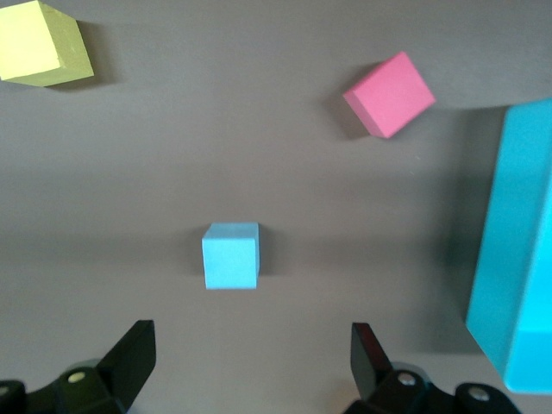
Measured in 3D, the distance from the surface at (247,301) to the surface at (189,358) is 128 mm.
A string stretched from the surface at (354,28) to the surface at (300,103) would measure 100 mm.
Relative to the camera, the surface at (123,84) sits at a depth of 383 mm.
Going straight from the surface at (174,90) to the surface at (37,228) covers 257 mm.
